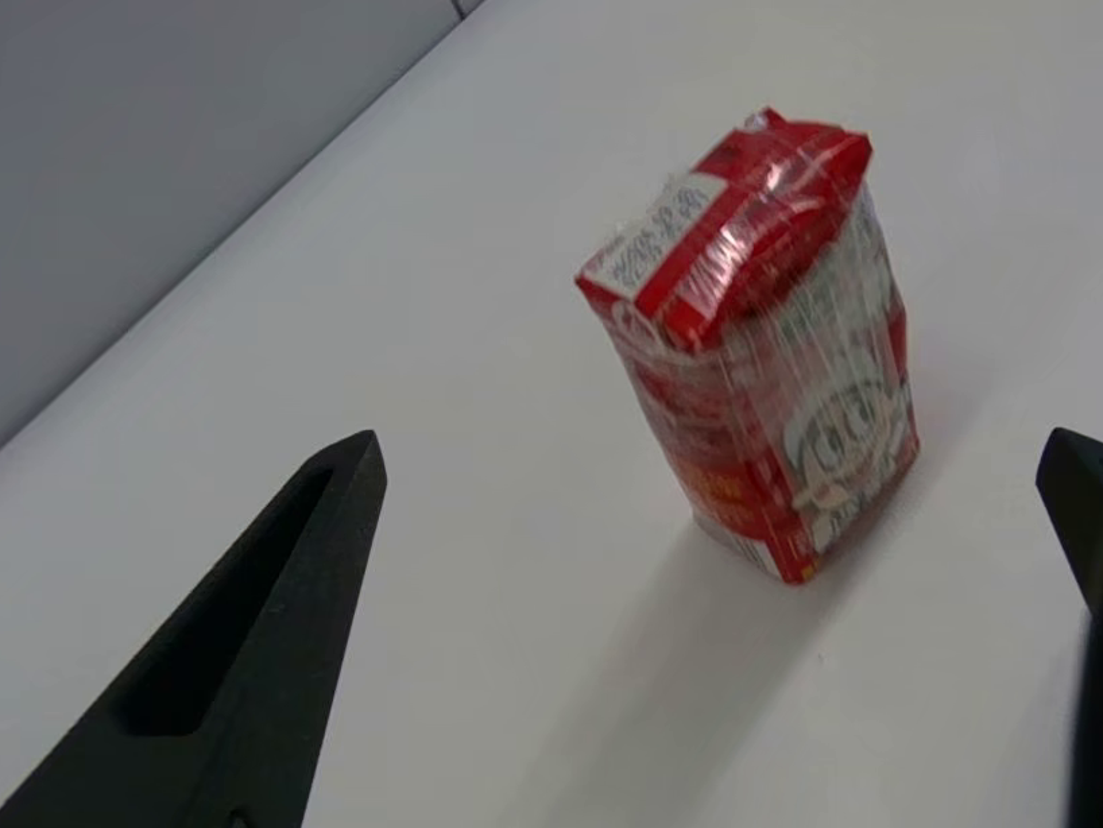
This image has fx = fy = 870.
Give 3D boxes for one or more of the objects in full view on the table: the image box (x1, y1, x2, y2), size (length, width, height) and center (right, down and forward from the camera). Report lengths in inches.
red snack package: [576, 109, 920, 584], [2.1, 1.3, 3.4], [1.8, -0.2, 6.8] in

